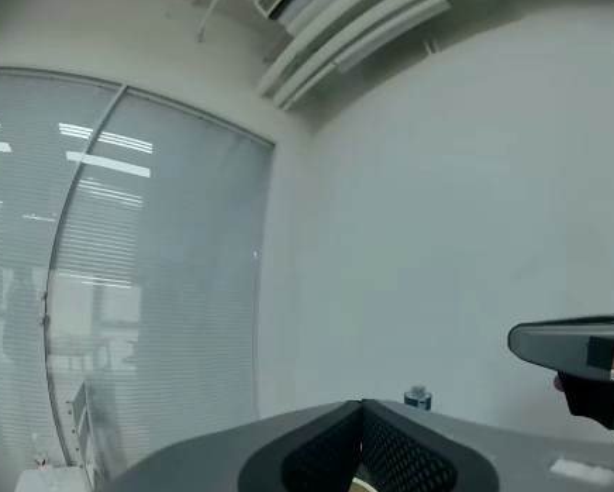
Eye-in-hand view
> Work out which of the spot at pixel (x=231, y=193) and the spot at pixel (x=471, y=316) is closer to the camera.
The spot at pixel (x=471, y=316).
> How far does the spot at pixel (x=209, y=420) lie from the point of view of this shot? (Unit: cm)
The depth is 89.8 cm.
> Depth estimate for the spot at pixel (x=266, y=289), please. (Unit: cm)
I'd say 125.7 cm.
